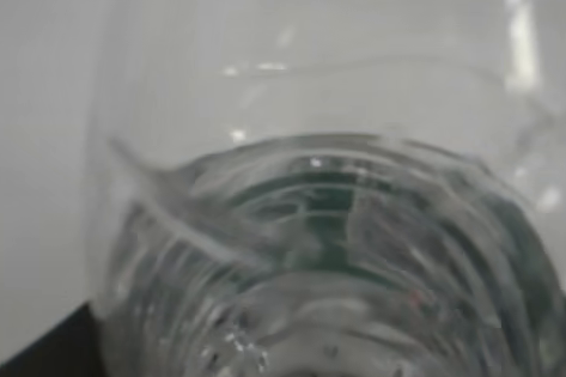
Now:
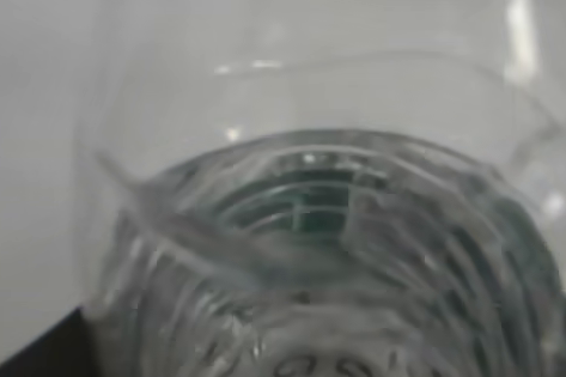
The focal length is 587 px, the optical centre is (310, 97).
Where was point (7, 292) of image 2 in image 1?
[1, 294]
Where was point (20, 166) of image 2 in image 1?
[20, 169]
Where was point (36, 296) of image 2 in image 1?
[29, 298]
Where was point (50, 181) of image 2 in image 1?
[49, 184]
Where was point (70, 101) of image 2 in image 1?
[72, 105]
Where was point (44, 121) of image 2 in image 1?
[46, 124]
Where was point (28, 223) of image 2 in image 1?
[24, 225]
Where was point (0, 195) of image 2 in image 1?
out of view
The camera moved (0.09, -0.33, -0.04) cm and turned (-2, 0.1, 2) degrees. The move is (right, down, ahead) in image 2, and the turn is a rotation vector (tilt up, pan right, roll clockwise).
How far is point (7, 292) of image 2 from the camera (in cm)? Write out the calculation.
In image 1: (1, 294)
Lens distortion: small
Corrected for the turn = (1, 294) rotated by (2, -0.1, -2) degrees = (10, 282)
Shift in y = 282 - 292 = -10 px
Pixels from centre = 282 - 97 = 185 px
Depth = (focal length * move down - pixels from centre * move ahead) / shift = (587 * (-0.33) - 185 * (-0.04)) / (-10) = (-193.71 - (-7.4)) / (-10) = -186.31 / (-10) = 18.6 cm
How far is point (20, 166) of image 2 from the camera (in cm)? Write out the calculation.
In image 1: (20, 169)
Lens distortion: small
Corrected for the turn = (20, 169) rotated by (2, -0.1, -2) degrees = (22, 158)
Shift in y = 158 - 166 = -8 px, too small to triangulate
Depth by eye ≈ 22.5 cm
